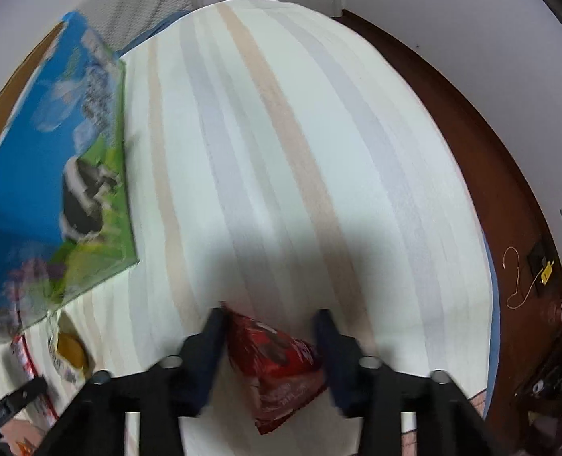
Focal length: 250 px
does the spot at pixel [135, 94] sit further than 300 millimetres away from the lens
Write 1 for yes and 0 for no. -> 0
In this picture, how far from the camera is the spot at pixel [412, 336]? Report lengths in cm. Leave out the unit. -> 9.1
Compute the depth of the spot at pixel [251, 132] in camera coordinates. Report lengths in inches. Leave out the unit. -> 4.9
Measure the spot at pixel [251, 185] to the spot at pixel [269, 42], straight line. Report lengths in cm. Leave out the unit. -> 11.8
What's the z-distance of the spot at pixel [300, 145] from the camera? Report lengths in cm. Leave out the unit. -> 11.8
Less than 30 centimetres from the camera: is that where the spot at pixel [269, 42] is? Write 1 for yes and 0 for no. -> 1
